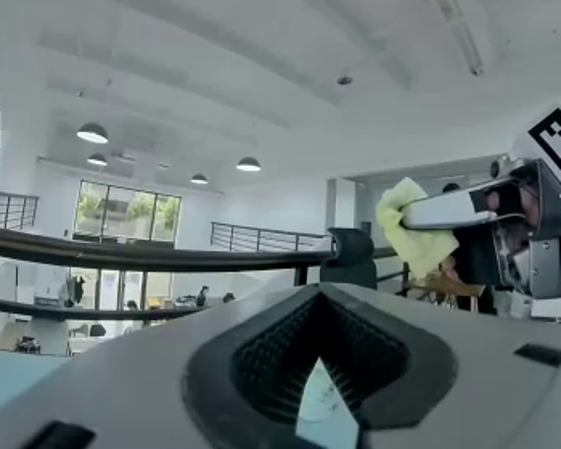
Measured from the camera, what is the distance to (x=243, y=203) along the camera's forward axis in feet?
21.552

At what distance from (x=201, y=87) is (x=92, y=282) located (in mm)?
6627

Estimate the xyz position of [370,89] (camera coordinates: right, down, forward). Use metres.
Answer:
(1.805, -2.531, 4.018)

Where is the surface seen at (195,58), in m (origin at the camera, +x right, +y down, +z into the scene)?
(-1.448, -2.771, 3.272)

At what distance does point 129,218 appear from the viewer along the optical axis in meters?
6.377

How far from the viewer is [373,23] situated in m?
2.366

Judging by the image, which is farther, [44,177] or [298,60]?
[44,177]

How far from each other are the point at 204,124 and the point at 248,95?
162.3 centimetres

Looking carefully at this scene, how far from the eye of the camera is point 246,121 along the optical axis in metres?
5.367

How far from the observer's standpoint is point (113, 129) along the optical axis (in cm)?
518.9

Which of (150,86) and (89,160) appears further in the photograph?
(89,160)

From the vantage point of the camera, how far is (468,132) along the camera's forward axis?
10.109 feet

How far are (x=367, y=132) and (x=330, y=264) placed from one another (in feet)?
13.406

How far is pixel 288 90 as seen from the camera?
421.8cm

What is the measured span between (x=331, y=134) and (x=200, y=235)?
466.2cm

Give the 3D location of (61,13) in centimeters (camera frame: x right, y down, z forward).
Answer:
(-325.2, -290.7, 180.0)

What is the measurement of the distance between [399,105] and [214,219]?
5.517 m

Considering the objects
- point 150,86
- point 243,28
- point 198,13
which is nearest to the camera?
point 198,13

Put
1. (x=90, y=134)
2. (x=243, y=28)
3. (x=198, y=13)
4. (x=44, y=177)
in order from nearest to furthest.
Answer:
1. (x=198, y=13)
2. (x=243, y=28)
3. (x=90, y=134)
4. (x=44, y=177)

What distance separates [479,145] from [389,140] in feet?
5.056

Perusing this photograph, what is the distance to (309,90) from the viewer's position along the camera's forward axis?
4067 millimetres

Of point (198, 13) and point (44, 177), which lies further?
point (44, 177)

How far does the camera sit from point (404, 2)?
191.4 cm
